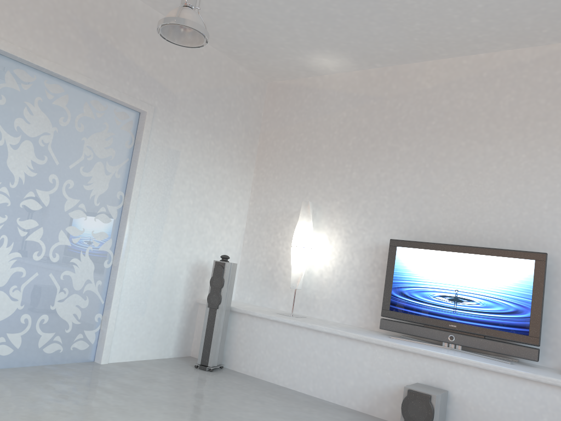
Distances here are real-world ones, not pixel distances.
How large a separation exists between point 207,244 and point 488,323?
3.08 m

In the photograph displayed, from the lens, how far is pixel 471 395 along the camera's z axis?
3756 millimetres

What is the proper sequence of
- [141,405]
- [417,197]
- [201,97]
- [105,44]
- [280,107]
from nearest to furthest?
1. [141,405]
2. [105,44]
3. [417,197]
4. [201,97]
5. [280,107]

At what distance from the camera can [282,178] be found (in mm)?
5971

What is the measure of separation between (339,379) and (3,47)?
391 centimetres

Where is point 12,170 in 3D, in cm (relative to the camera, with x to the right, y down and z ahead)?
(-217, -32, 395)

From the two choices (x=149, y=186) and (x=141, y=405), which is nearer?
(x=141, y=405)

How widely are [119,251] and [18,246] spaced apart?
3.04 ft

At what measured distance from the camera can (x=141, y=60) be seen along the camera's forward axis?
478 centimetres

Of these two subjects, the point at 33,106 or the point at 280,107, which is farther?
the point at 280,107

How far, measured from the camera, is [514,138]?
4.48 metres

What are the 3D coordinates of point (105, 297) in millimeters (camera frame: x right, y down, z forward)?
(-1691, 839, 4694)

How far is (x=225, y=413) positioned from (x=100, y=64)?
320cm

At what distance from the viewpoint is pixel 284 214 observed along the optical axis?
585 centimetres

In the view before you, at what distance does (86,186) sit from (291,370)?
2.61m

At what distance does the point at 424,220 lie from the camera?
15.9 feet

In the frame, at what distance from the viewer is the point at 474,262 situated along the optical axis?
168 inches

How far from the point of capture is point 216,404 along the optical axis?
385 cm

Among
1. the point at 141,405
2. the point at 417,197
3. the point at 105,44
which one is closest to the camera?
the point at 141,405

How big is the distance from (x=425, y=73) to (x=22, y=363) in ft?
15.4

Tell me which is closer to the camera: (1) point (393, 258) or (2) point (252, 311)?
(1) point (393, 258)

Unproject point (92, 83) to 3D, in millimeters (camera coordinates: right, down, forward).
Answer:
(-1686, -1141, 4352)

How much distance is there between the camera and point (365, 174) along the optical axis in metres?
5.32
